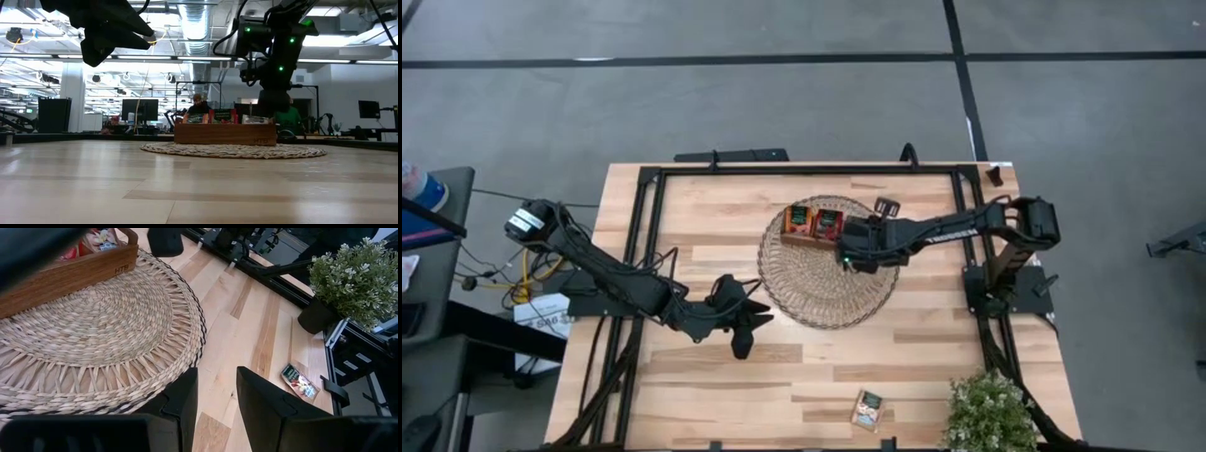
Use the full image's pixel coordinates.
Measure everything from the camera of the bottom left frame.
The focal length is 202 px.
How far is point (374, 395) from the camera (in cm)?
203.6
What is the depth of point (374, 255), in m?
0.370
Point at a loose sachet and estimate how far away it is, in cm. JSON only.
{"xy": [298, 380], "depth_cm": 37.4}
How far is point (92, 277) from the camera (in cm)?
30.8
